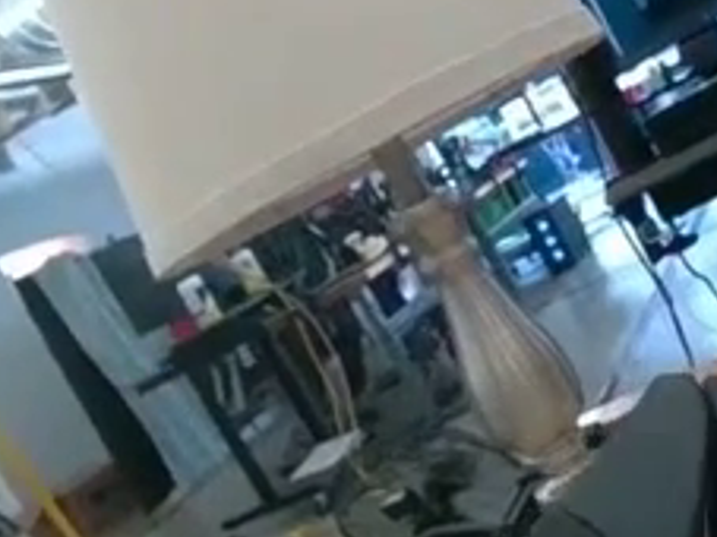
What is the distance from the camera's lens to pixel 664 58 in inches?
45.57

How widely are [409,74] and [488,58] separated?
37mm

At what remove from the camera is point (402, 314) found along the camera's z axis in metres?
4.846

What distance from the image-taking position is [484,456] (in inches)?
110.36

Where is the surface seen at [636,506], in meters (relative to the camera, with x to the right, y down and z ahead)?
(0.020, 0.017, 0.073)

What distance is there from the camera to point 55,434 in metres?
5.754

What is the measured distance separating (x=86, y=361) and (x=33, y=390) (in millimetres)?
397

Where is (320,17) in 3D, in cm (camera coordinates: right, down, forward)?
(-1.4, -10.4, 43.5)

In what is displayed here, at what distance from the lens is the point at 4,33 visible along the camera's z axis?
5321 mm

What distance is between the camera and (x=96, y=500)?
5743 millimetres

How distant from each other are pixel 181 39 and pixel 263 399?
441.2 cm

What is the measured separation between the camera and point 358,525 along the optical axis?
282.7cm

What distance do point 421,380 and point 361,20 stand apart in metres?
4.416

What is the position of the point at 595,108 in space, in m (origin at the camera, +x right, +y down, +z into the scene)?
(0.275, -0.186, 1.161)

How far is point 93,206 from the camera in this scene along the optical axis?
19.626ft

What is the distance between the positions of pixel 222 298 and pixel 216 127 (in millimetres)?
4326

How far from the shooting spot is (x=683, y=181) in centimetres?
111.9
